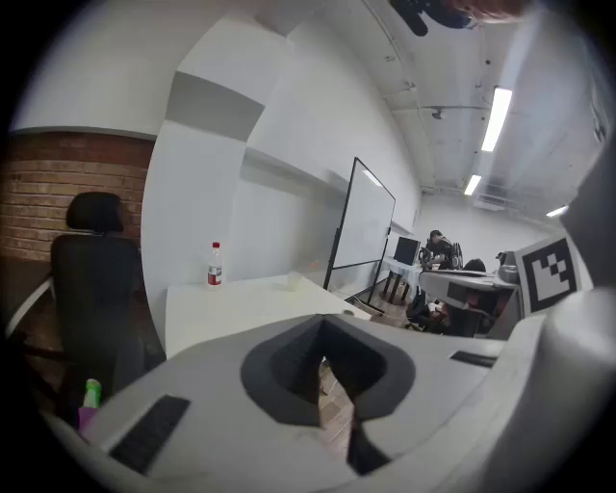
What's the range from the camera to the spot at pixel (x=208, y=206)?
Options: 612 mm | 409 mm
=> 612 mm
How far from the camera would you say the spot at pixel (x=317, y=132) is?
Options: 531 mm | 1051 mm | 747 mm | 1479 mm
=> 1051 mm
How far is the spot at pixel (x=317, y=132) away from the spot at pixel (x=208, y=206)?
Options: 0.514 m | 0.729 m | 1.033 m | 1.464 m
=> 1.033 m
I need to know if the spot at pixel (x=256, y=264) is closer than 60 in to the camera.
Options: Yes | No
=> Yes
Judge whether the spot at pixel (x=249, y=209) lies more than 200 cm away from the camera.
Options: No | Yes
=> No
